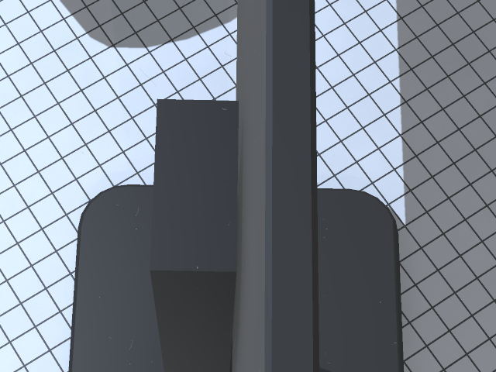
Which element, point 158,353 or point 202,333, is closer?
point 202,333

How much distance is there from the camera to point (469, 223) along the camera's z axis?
0.661 m

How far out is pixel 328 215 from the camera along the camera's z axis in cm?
65.0

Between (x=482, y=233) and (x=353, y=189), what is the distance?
0.074 m

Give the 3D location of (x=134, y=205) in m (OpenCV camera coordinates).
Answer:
(-0.060, 0.010, 0.649)

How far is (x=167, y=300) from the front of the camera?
0.380 meters

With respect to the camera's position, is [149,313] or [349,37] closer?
[149,313]

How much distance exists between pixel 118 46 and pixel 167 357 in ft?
0.953

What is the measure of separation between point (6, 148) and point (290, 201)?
0.504 metres

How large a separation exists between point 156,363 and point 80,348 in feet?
0.131

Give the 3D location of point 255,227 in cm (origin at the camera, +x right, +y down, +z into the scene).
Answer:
(0.1, 0.8, 23.3)

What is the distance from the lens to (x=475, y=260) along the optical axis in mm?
654

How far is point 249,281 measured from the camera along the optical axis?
264 mm

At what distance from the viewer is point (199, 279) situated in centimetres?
36.0

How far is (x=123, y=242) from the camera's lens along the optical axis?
25.23 inches

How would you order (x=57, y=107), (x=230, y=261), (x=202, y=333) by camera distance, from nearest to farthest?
1. (x=230, y=261)
2. (x=202, y=333)
3. (x=57, y=107)

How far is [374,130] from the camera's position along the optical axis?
0.681 meters

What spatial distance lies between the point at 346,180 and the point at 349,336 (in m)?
0.091

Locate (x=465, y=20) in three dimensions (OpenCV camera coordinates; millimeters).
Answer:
(126, -96, 709)

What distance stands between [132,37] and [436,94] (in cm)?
17.6

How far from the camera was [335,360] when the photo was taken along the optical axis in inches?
24.42

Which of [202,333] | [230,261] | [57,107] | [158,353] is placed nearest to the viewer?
[230,261]
